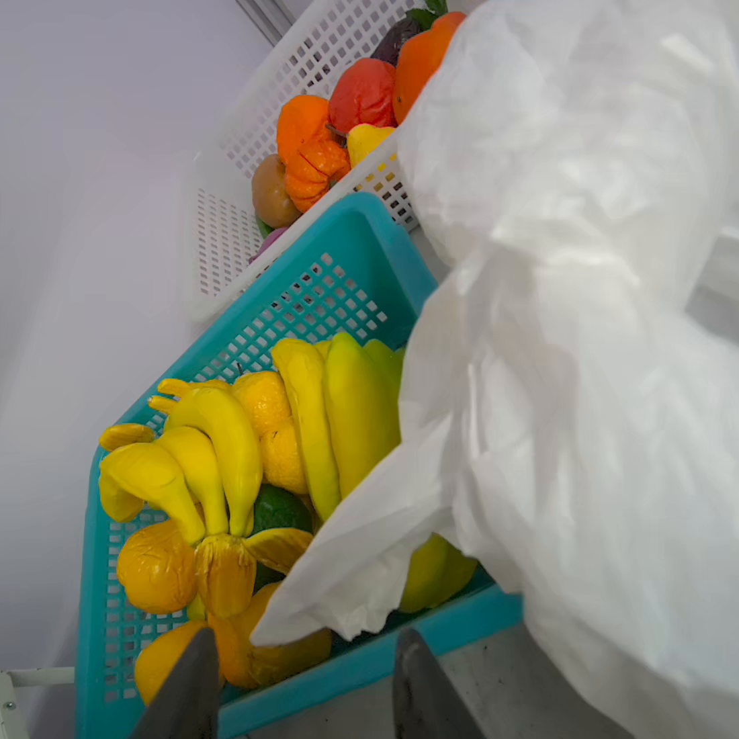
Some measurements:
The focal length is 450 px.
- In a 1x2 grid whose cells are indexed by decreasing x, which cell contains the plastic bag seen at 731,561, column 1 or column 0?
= column 0
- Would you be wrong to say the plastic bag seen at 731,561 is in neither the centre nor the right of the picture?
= yes
